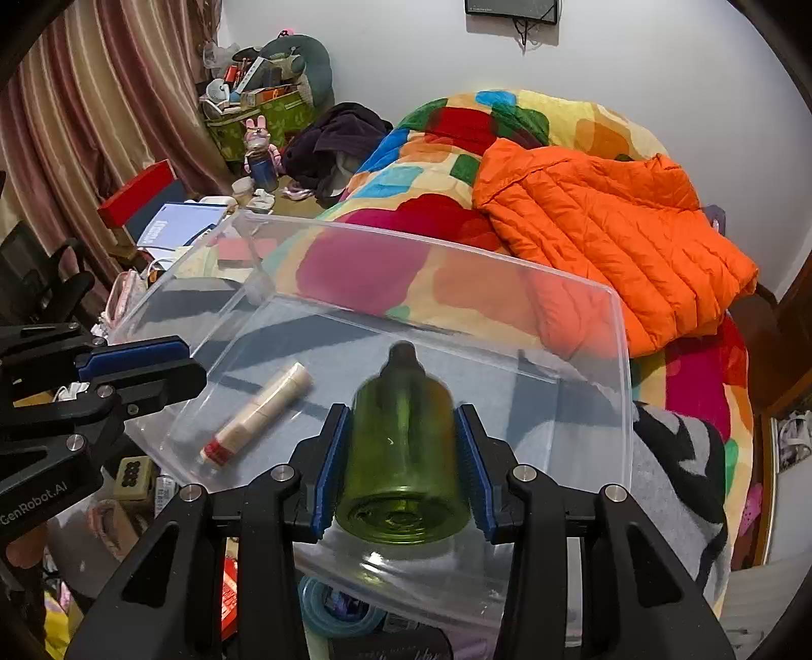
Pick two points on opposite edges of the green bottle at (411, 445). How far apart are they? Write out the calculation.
Real span ≈ 3.8 cm
Edge pixels: (349, 435), (457, 453)
Span in the image = sqrt((457 - 349)^2 + (453 - 435)^2) = 109 px
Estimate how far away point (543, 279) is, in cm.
15.2
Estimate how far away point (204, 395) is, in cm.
18.9
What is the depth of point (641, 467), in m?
0.131
